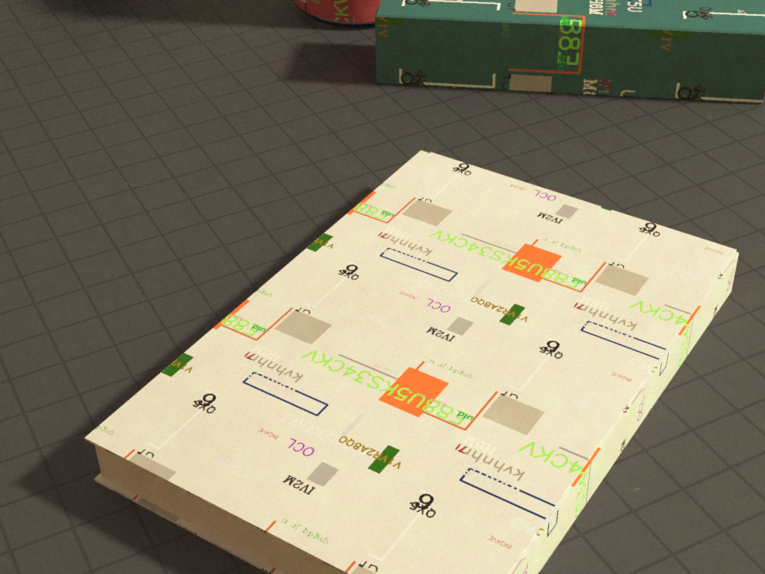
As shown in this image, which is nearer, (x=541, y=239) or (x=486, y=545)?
(x=486, y=545)

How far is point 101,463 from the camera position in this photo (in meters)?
0.386

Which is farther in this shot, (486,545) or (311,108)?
(311,108)

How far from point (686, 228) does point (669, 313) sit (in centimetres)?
8.4

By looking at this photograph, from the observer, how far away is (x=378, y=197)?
1.581 feet

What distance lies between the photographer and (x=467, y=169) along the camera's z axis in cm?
49.7

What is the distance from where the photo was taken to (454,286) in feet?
1.430

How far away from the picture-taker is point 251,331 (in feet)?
1.373

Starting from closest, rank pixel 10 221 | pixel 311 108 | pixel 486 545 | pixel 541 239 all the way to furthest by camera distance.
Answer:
pixel 486 545
pixel 541 239
pixel 10 221
pixel 311 108

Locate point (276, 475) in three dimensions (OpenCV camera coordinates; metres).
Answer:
(-0.032, 0.056, 0.365)

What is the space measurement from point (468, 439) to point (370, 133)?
0.219 metres

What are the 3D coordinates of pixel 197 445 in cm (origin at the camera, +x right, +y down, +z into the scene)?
(-5.7, 4.8, 37.6)

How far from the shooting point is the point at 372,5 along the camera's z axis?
2.077 ft

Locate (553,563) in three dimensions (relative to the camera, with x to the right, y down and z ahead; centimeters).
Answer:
(5.1, 8.1, 36.1)

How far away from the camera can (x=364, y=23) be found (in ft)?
2.095

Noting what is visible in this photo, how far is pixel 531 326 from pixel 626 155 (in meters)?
0.152

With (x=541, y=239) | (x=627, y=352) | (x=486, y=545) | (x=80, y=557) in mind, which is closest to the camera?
(x=486, y=545)

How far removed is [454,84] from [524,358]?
221 mm

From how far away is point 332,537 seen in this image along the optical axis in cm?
34.6

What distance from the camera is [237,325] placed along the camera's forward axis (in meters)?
0.421

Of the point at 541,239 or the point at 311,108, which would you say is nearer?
the point at 541,239

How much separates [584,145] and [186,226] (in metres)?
0.181
